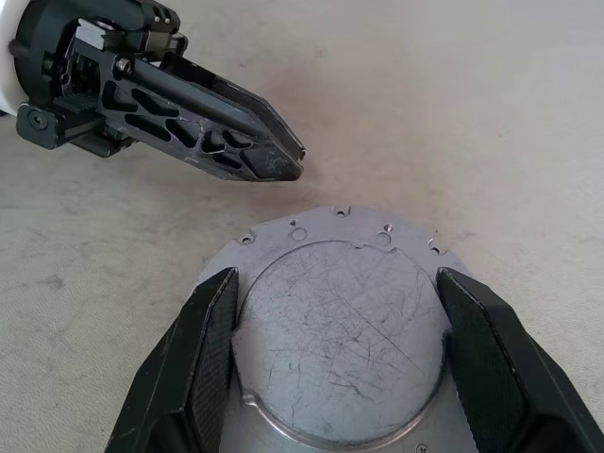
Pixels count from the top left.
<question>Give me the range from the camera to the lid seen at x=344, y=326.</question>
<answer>9.5cm.</answer>
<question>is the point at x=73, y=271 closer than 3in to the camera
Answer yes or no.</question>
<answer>No.</answer>
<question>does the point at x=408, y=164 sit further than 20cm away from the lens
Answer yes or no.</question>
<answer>No.</answer>
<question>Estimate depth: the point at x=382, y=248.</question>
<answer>10.9cm.</answer>
